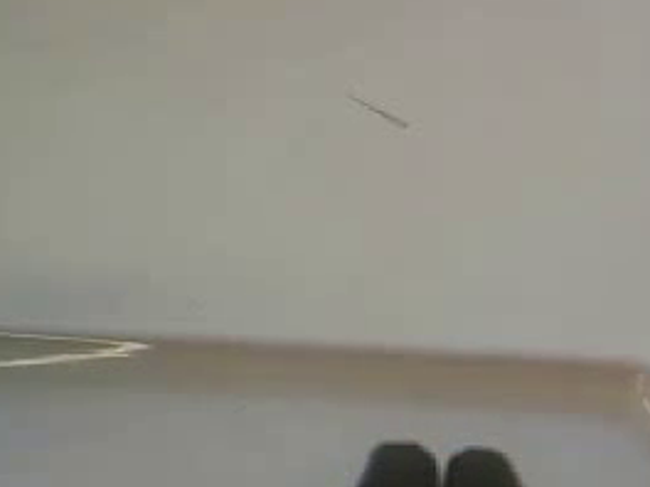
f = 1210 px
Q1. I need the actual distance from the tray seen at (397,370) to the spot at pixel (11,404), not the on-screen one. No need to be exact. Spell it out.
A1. One hundred thirteen millimetres

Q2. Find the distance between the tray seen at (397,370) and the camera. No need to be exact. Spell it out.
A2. Three hundred fifty-seven millimetres

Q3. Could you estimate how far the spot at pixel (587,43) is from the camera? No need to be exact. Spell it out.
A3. Five hundred ten millimetres

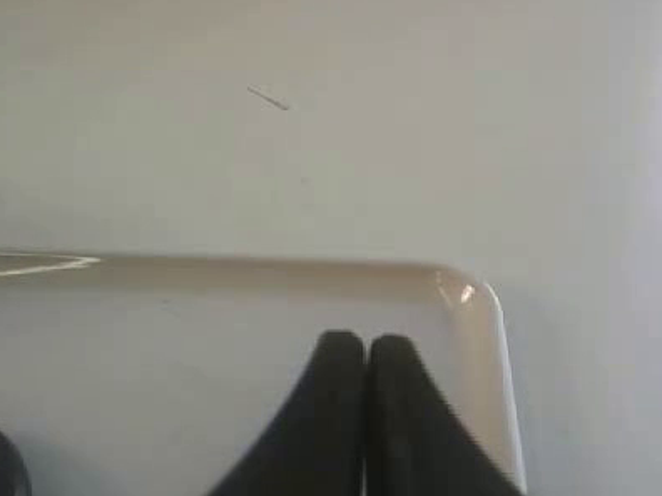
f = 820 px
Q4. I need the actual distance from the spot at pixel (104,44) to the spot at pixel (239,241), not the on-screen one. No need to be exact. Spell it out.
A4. Two hundred thirty-five millimetres

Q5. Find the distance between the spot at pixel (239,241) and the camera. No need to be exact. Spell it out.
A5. Three hundred eighty-two millimetres

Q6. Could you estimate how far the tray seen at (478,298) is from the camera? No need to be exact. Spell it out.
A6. Three hundred forty millimetres

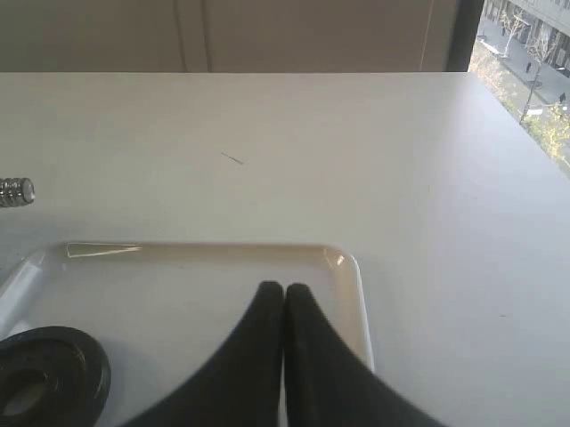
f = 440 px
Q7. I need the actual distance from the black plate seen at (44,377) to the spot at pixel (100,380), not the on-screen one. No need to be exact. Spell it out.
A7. Thirty-eight millimetres

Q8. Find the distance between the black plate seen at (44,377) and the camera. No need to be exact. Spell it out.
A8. Two hundred sixty-six millimetres

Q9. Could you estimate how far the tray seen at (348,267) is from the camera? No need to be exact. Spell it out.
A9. Three hundred thirty-five millimetres

